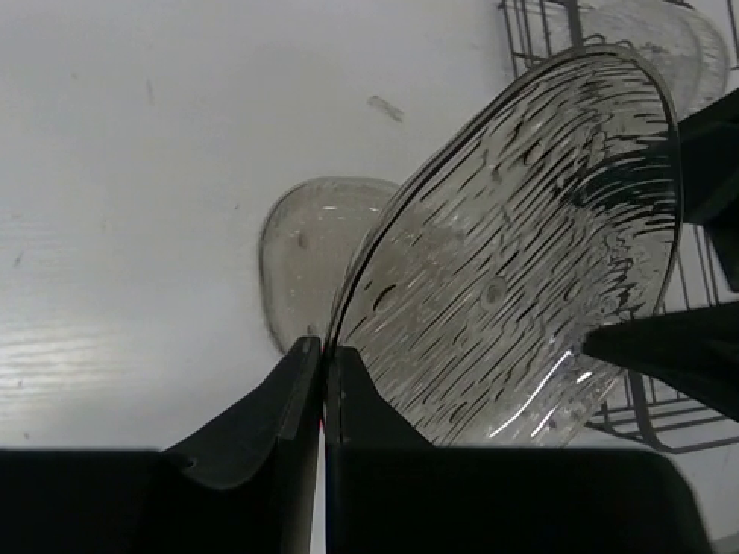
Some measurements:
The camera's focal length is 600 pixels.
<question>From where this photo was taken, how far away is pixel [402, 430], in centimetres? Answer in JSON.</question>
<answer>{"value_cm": 8.9}</answer>
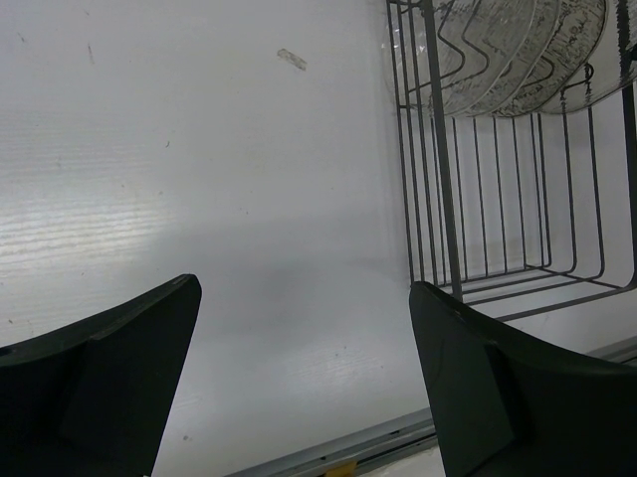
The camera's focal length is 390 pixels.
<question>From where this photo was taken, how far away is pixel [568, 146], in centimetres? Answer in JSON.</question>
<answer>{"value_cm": 52.5}</answer>
